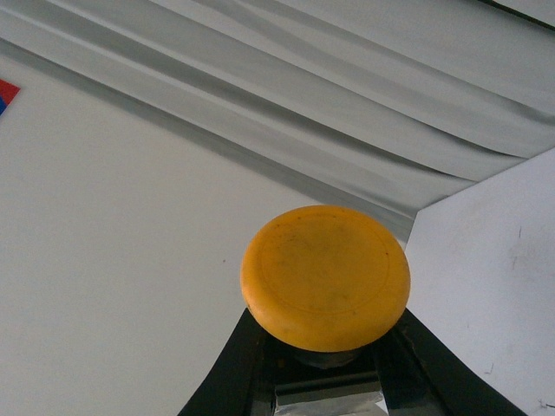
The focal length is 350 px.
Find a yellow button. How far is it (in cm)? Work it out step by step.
Position in the image: (325, 275)
Edge pixels: (269, 222), (381, 335)
Apparent size = √((381 − 269)² + (335 − 222)²) = 159 px
Physical size ≈ 3.3 cm
Distance = focal length × physical size ÷ apparent size = 350 × 3.3 ÷ 159 = 7.3 cm
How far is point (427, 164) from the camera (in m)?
0.65
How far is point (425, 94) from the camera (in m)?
0.48
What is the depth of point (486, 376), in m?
0.46
